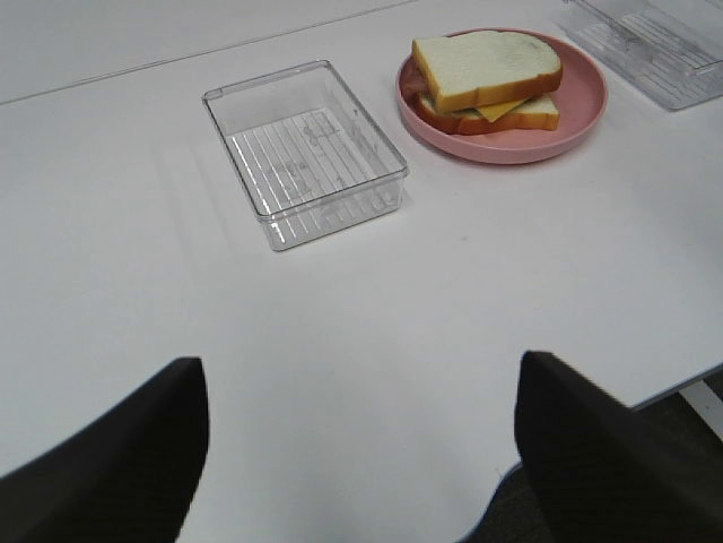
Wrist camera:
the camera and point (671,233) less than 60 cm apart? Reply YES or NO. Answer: YES
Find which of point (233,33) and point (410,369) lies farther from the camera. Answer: point (233,33)
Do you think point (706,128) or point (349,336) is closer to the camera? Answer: point (349,336)
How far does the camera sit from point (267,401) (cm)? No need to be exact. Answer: 38
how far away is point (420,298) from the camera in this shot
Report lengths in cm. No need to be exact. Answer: 44
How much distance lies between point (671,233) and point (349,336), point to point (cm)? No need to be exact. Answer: 28
